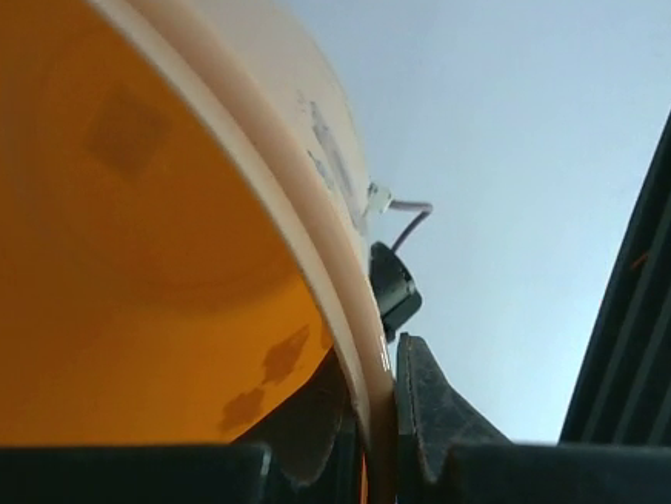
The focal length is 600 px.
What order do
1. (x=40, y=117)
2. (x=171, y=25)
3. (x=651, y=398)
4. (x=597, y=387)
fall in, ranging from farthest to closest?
(x=597, y=387) → (x=651, y=398) → (x=40, y=117) → (x=171, y=25)

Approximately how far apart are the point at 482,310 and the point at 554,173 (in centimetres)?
23.2

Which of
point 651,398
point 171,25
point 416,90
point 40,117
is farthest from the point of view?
point 651,398

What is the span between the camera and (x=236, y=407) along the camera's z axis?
179 mm

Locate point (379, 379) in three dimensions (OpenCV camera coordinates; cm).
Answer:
(0.7, 2.1, 9.8)

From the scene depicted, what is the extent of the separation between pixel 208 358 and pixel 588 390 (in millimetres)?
2661

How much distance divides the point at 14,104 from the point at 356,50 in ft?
1.992

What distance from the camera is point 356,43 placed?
740 mm

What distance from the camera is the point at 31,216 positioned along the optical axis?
193mm

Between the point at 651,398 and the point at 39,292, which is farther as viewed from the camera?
the point at 651,398

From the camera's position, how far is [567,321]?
0.976m

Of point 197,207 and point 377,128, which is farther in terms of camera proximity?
point 377,128

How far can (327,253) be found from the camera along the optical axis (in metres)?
0.090

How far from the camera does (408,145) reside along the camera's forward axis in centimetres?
79.9

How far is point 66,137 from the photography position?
189 millimetres

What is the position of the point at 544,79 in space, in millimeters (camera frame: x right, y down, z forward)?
(288, -237, 819)

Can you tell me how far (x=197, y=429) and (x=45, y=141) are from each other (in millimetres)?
97

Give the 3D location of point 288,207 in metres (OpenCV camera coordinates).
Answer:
(-0.006, -0.006, 0.086)

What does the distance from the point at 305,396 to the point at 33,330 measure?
12.5 cm

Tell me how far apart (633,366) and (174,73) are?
8.523 feet

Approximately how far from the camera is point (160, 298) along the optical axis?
20.3 cm

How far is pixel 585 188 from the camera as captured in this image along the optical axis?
2.942 ft
